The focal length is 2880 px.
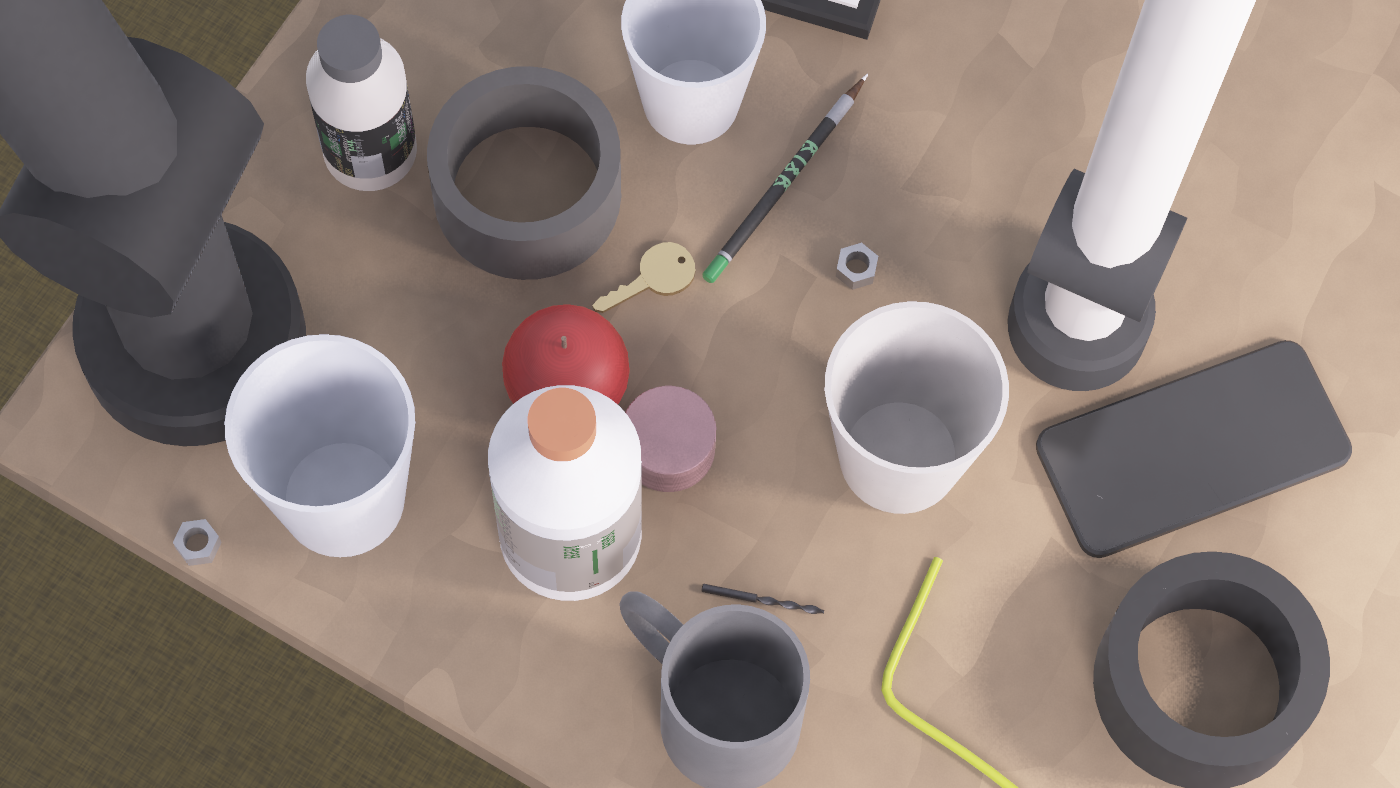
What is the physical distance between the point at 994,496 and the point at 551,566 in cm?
22.8

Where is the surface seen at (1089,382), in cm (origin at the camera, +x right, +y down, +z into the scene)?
(19.2, -0.6, 142.1)

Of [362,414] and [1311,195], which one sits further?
[1311,195]

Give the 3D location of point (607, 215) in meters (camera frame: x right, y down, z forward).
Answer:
(-0.046, -0.089, 1.438)

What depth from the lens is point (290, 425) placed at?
1.38 meters

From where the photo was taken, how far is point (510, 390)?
1.39m

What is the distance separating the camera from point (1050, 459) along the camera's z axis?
1.42m

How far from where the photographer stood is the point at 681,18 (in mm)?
1462

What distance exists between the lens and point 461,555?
140.0 centimetres

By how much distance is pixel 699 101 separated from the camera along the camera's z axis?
4.654 feet

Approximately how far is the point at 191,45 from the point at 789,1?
89.4 centimetres

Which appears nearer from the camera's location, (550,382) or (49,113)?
(49,113)

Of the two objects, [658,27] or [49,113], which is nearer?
[49,113]

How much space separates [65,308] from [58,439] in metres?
0.79

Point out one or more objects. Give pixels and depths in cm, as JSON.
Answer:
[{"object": "pen", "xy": [781, 183], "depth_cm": 146.7}]

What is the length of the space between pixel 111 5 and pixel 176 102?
3.595 feet

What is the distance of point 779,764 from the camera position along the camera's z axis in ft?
4.41

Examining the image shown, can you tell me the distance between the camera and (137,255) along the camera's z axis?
1.21 m
